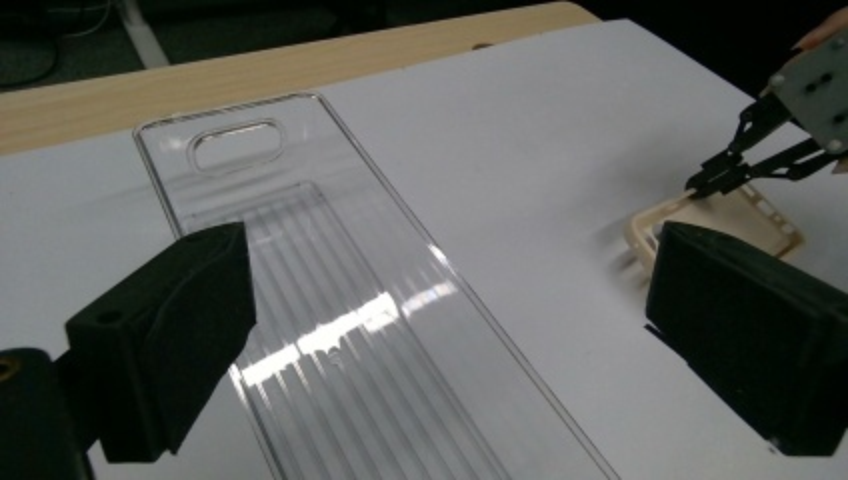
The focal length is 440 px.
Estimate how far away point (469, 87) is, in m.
0.423
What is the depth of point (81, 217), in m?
0.258
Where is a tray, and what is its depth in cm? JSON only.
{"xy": [391, 385], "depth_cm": 23.3}
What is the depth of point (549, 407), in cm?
24.3
